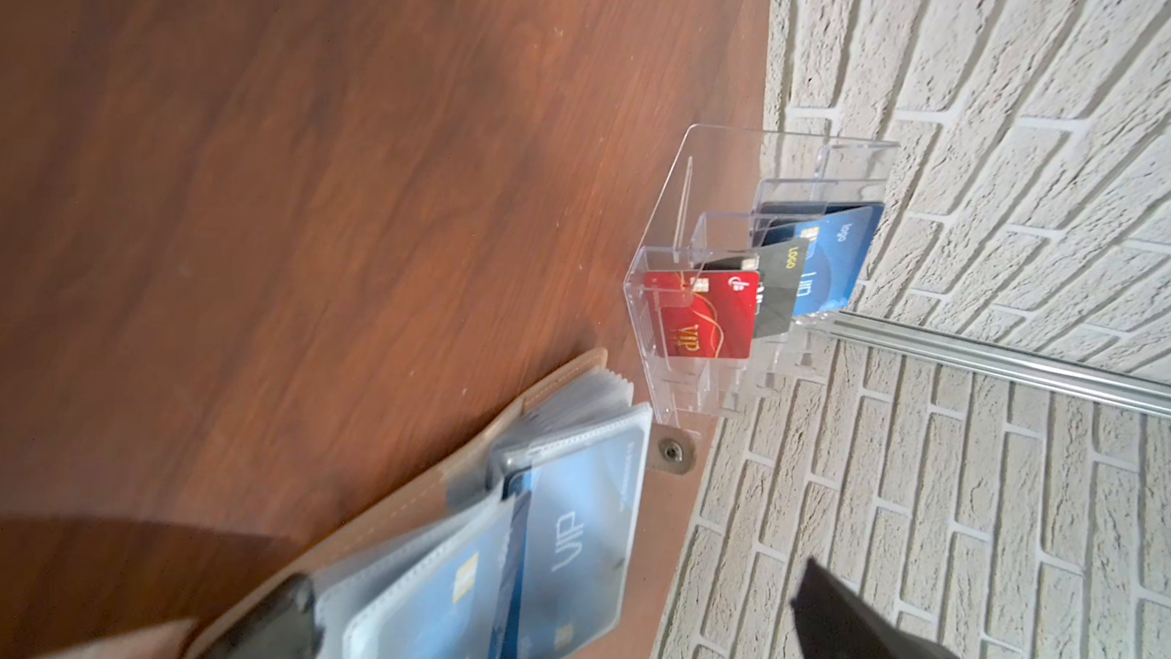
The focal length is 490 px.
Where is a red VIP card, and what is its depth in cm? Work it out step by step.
Pixel: (709, 302)
Opposite edges: (660, 314), (755, 314)
Size in pixels = 755 − 660 = 95 px
Real size ≈ 4.9 cm
Depth = focal length × real size ÷ size in pixels = 490 × 4.9 ÷ 95 = 25.3 cm
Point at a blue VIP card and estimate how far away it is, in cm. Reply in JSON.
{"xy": [839, 235], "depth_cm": 24.4}
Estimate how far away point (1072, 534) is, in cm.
65.5
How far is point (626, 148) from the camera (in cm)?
19.9
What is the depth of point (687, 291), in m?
0.246
